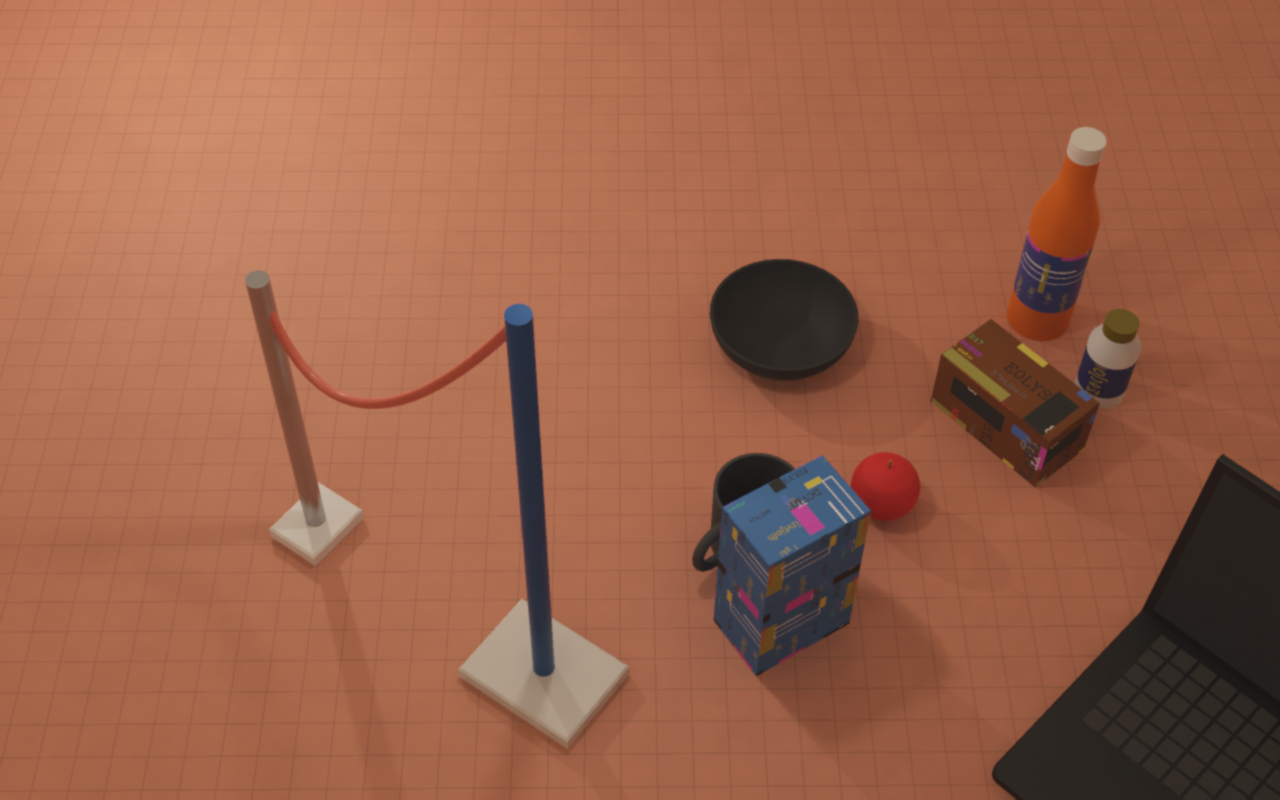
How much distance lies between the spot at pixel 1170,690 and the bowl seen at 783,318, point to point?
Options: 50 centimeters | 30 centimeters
50 centimeters
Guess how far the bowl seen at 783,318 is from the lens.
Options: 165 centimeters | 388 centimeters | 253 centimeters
165 centimeters
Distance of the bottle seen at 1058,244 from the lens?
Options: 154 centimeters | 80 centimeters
154 centimeters
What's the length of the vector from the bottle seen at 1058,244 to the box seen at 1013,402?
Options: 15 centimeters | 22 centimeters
15 centimeters
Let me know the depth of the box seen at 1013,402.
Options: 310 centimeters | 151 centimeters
151 centimeters
